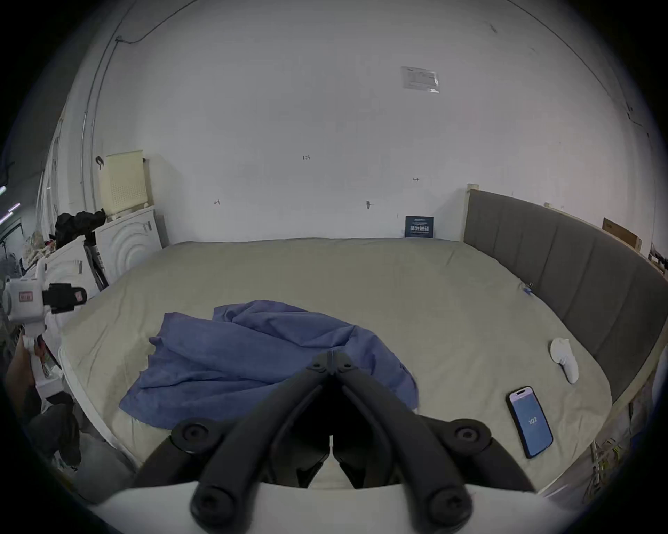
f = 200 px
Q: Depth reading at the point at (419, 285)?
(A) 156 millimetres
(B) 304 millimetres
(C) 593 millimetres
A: C
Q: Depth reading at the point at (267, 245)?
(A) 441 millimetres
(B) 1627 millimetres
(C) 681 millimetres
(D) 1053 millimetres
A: D
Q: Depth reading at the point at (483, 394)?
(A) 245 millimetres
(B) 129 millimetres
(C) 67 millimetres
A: A
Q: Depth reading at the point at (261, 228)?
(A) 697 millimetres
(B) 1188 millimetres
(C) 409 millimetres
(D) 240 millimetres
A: B
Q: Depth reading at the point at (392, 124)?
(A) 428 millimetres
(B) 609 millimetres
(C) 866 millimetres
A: C
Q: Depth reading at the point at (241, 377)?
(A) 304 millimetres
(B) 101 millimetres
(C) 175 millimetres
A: A
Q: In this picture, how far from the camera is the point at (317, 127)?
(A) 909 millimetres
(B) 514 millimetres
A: A
